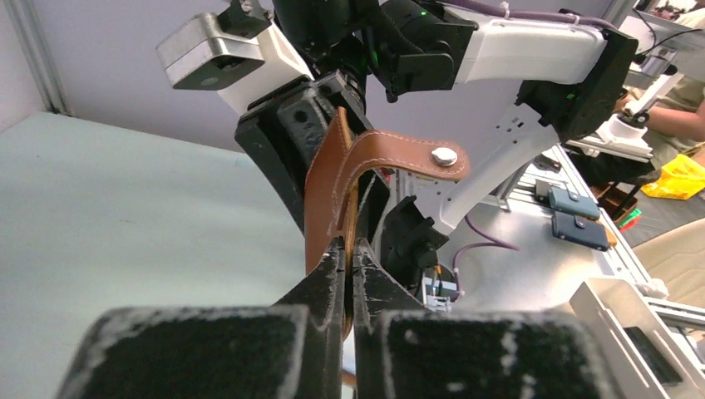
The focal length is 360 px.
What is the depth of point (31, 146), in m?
0.653
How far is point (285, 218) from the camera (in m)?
0.653
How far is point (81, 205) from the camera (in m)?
0.578
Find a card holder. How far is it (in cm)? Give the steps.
Pixel: (579, 230)
Endpoints: (552, 222), (607, 238)
Span in pixels = sqrt((607 - 552)^2 + (238 - 222)^2) = 57 px
Actual span ≈ 11.6 cm
Depth = focal length * actual span / span in pixels = 360 * 11.6 / 57 = 73.3 cm
